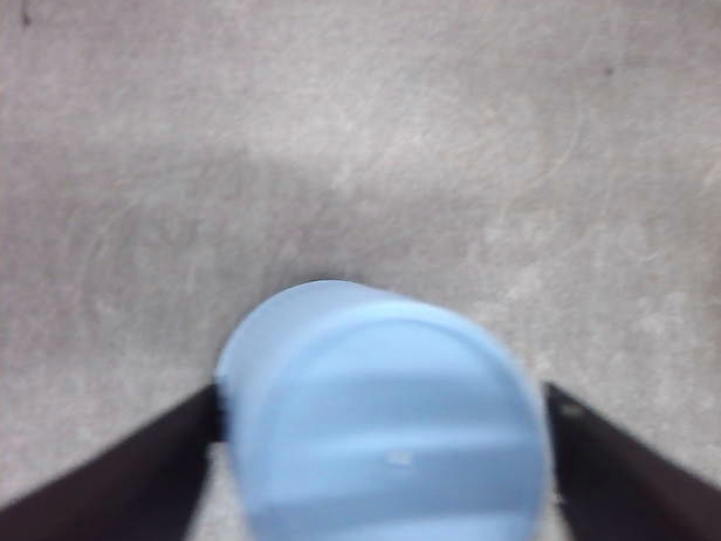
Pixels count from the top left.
the point at [180, 518] depth value (centimetres): 10.3
camera-to-point at [594, 308] distance (centimetres): 21.9
dist the point at [28, 100] to the point at [192, 117] (centimetres): 5.7
real distance the point at [472, 152] to the point at [502, 430] (centimetres): 14.7
